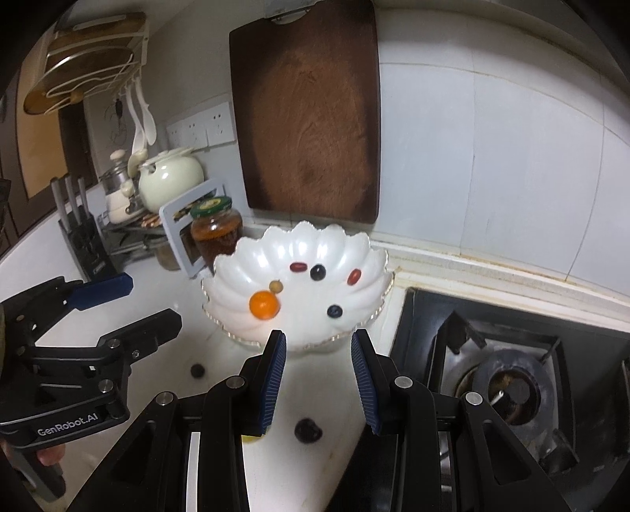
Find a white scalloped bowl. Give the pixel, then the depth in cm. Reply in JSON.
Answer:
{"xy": [228, 276], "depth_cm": 39.3}

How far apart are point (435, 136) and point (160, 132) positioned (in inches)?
27.00

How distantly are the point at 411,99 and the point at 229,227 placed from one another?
0.367 meters

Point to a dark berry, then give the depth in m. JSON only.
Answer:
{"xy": [197, 370], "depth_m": 0.279}

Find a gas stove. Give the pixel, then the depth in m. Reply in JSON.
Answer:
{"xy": [512, 374], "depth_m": 0.189}

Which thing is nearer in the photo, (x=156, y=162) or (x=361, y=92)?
(x=361, y=92)

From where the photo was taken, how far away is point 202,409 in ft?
0.219

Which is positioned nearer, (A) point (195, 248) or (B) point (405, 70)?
(B) point (405, 70)

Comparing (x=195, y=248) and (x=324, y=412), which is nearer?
(x=324, y=412)

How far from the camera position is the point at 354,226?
1.455ft

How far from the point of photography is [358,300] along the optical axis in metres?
0.365

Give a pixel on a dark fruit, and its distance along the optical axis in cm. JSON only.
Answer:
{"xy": [308, 430], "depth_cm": 20.6}

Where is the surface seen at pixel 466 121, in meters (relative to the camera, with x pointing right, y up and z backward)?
(0.214, 0.216, -0.253)

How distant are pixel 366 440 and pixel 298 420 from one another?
0.257 feet

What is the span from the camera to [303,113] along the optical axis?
0.325 meters

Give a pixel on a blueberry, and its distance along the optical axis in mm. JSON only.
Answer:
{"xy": [335, 311], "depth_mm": 341}

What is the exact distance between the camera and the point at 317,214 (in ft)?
1.398

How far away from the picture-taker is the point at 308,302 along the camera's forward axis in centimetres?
38.2

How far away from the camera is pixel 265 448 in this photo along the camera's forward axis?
20.7cm

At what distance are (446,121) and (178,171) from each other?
1.631 feet

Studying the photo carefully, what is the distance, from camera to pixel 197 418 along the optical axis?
2.47 inches

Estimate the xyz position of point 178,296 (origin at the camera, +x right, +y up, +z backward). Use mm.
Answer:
(-278, -51, -428)
